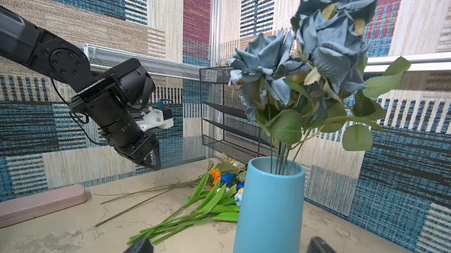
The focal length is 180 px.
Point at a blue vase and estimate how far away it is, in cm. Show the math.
Location: (266, 252)
Opposite edges: (236, 231), (300, 238)
Span in pixels = √((300 − 236)² + (238 − 231)²) = 64 px
Real span ≈ 8.1 cm
Distance = focal length × real span / span in pixels = 180 × 8.1 / 64 = 22.8 cm
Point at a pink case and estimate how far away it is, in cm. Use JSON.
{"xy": [14, 211], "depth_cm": 41.2}
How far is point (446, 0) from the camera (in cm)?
35.0
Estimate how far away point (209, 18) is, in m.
0.81
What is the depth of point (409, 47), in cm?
39.8
